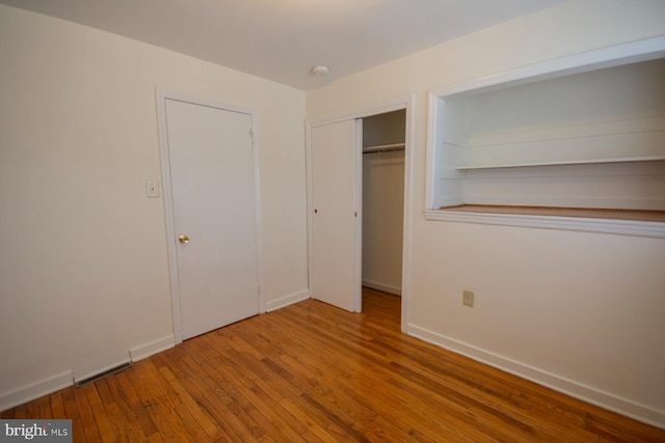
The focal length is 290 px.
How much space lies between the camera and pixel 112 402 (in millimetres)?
1790

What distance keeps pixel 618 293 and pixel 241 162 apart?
2.87 meters

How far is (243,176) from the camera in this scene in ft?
9.02

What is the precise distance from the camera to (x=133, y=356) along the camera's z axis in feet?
7.25

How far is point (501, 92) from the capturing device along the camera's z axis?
253 centimetres

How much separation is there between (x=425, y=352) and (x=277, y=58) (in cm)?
267

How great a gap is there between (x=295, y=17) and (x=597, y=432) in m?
2.91

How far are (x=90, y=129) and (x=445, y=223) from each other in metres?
2.61

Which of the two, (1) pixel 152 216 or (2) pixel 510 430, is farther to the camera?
(1) pixel 152 216

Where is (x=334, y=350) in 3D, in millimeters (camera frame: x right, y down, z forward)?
(13, 1037, 2334)

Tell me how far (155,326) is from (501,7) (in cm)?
327

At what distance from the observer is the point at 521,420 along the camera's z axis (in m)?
1.62

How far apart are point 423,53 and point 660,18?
127cm

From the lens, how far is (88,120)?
194 cm

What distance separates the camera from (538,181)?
237 cm

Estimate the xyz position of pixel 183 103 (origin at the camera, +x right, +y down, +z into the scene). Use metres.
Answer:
(-1.21, -0.96, 2.35)

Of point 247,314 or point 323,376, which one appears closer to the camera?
point 323,376

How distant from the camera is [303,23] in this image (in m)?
1.87

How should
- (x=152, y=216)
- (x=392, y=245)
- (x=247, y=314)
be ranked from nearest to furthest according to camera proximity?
(x=152, y=216)
(x=247, y=314)
(x=392, y=245)

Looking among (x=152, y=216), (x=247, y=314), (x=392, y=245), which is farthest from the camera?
(x=392, y=245)

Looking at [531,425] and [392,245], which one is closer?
[531,425]

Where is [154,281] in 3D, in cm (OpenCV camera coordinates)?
(-141, 48, 230)

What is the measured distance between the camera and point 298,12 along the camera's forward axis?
69.3 inches
